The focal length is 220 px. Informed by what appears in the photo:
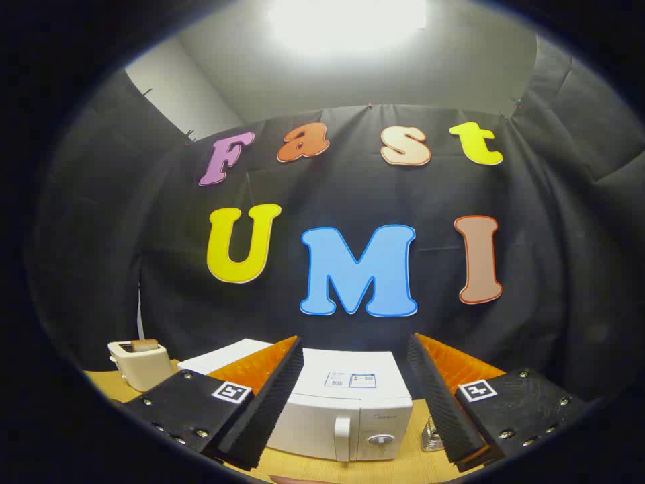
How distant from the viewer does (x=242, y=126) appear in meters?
0.934

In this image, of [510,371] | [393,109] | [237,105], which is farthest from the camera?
[237,105]

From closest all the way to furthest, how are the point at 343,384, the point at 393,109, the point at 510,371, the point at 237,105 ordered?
the point at 343,384 < the point at 510,371 < the point at 393,109 < the point at 237,105

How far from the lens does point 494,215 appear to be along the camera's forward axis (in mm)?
508

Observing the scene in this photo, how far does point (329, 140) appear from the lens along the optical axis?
0.752 meters

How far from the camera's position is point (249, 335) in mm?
621

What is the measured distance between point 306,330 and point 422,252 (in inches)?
16.29

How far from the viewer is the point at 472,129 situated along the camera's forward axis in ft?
1.985

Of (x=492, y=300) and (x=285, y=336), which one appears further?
(x=285, y=336)

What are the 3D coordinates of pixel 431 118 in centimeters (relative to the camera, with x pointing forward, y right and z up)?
(67.7, 41.1, 58.6)

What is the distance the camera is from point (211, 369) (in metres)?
0.294

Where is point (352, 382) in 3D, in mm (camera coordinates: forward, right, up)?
(297, 39, -270)

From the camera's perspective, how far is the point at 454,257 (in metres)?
0.516

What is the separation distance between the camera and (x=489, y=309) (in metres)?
0.449

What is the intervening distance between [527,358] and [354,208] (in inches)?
31.69

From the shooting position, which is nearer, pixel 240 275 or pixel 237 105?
pixel 240 275

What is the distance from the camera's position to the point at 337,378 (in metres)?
0.314

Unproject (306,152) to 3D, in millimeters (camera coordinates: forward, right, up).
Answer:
(764, -70, 384)

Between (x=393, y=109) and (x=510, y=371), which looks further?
(x=393, y=109)

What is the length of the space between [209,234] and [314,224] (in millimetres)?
410

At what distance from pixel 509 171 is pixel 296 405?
92.9 centimetres

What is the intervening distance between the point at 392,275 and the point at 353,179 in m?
0.362

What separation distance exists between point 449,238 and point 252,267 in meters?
0.595
